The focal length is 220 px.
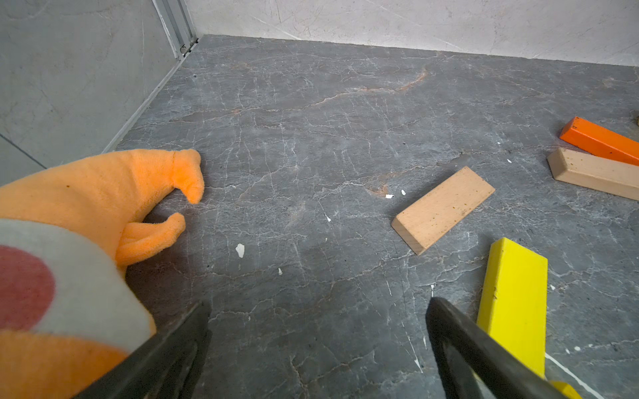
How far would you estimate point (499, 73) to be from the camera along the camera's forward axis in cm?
32.1

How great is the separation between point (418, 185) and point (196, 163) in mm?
195

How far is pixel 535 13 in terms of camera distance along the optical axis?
34.9 centimetres

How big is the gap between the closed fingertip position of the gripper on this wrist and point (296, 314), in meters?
0.053

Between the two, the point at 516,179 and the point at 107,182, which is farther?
the point at 516,179

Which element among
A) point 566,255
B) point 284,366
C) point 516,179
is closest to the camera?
point 284,366

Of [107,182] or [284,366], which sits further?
[107,182]

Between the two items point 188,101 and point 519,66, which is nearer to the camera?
point 188,101

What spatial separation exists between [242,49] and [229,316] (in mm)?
342

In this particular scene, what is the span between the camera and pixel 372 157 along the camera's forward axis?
0.219 m

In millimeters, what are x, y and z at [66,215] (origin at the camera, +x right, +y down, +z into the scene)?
(-126, 12, 111)

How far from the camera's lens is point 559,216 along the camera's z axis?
18.8cm

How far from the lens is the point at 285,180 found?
200mm

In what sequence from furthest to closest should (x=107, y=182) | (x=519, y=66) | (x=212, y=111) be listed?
1. (x=519, y=66)
2. (x=212, y=111)
3. (x=107, y=182)

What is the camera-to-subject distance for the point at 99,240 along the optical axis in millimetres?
121

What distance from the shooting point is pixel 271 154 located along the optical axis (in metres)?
0.217

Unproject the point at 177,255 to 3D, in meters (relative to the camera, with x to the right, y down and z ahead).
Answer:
(-0.101, 0.043, 0.160)

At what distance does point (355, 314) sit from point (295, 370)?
0.046 metres

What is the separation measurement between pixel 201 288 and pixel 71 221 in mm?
75

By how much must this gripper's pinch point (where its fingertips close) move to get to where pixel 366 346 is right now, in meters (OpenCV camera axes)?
(0.029, 0.036, 0.038)

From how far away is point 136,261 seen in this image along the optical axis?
141 millimetres

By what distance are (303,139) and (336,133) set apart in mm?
36

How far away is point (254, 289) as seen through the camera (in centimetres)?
14.9

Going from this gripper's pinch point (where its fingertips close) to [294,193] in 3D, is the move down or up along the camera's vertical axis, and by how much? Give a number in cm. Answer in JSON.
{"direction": "up", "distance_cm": 4.9}

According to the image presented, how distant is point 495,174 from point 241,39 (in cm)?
38.7

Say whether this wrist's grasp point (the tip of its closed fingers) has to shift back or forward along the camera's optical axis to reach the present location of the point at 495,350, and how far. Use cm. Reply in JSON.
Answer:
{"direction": "back", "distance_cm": 3.4}

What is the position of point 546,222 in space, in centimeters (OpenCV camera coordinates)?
(19.0, 2.5, 18.5)
